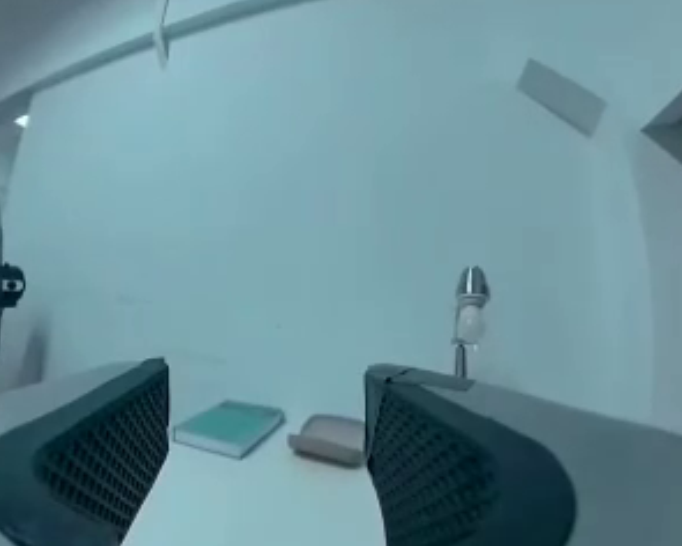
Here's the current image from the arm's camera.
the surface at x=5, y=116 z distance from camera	147.2 cm.
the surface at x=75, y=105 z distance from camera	120.4 cm.
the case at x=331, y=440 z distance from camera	68.1 cm.
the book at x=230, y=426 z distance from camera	74.8 cm.
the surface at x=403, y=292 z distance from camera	86.8 cm.
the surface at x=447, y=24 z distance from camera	88.9 cm.
